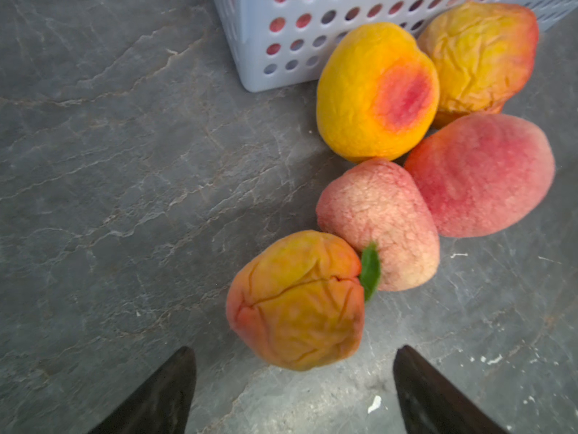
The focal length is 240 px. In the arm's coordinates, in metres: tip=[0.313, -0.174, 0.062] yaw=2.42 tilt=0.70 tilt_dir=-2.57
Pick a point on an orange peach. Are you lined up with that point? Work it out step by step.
Orange peach: at (294, 302)
Where the gripper would land if it went straight down: (288, 348)
Gap right in the picture ≈ 0.001 m
Gap up in the picture ≈ 0.018 m
Picture right, in the arm's axes = (cos(yaw), sin(yaw)) = (cos(2.42), sin(2.42)) = (-0.751, 0.661)
Picture up, in the arm's axes = (-sin(yaw), cos(yaw)) = (-0.661, -0.751)
Move = gap right · picture right + gap up · picture up = 0.001 · (-0.751, 0.661) + 0.018 · (-0.661, -0.751) = (-0.013, -0.013) m
Target = tip + move = (0.313, -0.174) + (-0.013, -0.013) = (0.300, -0.187) m
Distance to move = √((-0.013)² + (-0.013)²) = 0.018 m
Lined up (within 0.02 m)? 0.018 < 0.02, so yes
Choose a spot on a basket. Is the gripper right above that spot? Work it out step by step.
Basket: at (282, 35)
Where the gripper would land if it went straight down: (288, 348)
Gap right in the picture ≈ -0.003 m
Gap up in the picture ≈ 0.148 m
Picture right, in the arm's axes = (cos(yaw), sin(yaw)) = (cos(2.42), sin(2.42)) = (-0.751, 0.661)
Picture up, in the arm's axes = (-sin(yaw), cos(yaw)) = (-0.661, -0.751)
Move = gap right · picture right + gap up · picture up = -0.003 · (-0.751, 0.661) + 0.148 · (-0.661, -0.751) = (-0.096, -0.113) m
Target = tip + move = (0.313, -0.174) + (-0.096, -0.113) = (0.217, -0.287) m
Distance to move = √((-0.096)² + (-0.113)²) = 0.148 m
Lined up (within 0.02 m)? 0.148 ≥ 0.02, so no
